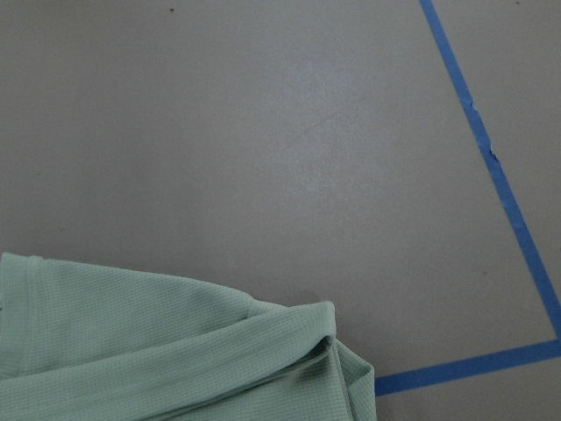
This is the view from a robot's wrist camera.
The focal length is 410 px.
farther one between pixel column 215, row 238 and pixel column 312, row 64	pixel column 312, row 64
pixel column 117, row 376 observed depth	9.7 in
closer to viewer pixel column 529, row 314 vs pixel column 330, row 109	pixel column 529, row 314
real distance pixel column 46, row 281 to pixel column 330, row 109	9.2 in
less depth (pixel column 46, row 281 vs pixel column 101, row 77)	pixel column 46, row 281
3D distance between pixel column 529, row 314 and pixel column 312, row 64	9.3 in
